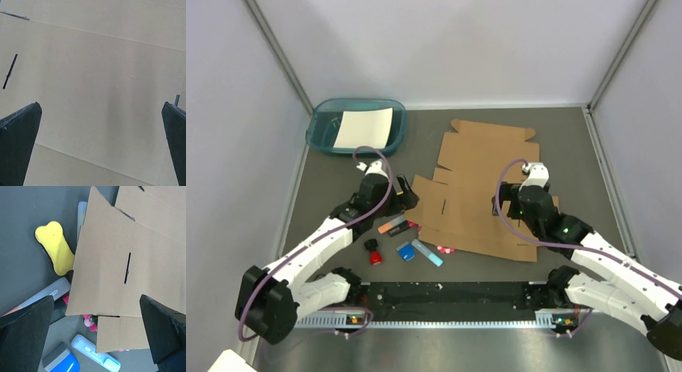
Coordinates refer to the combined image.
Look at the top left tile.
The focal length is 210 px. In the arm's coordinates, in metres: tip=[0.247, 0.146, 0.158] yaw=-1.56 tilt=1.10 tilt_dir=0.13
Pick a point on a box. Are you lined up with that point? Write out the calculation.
Box: at (112, 46)
Where the gripper would land, going straight down: (126, 116)
Error right in the image ≈ -0.019 m
Error up in the image ≈ 0.102 m
Image right, in the arm's axes = (cos(yaw), sin(yaw)) = (cos(-1.56), sin(-1.56)) = (0.011, -1.000)
Image up, in the arm's axes = (-sin(yaw), cos(yaw)) = (1.000, 0.011)
Move = error right × image right + error up × image up = -0.019 × (0.011, -1.000) + 0.102 × (1.000, 0.011) = (0.102, 0.020) m
New position = tip + move = (0.247, 0.146) + (0.102, 0.020) = (0.349, 0.166) m
Length of the move = √(0.102² + 0.020²) = 0.104 m
Lined up (within 0.02 m)? 0.104 ≥ 0.02, so no
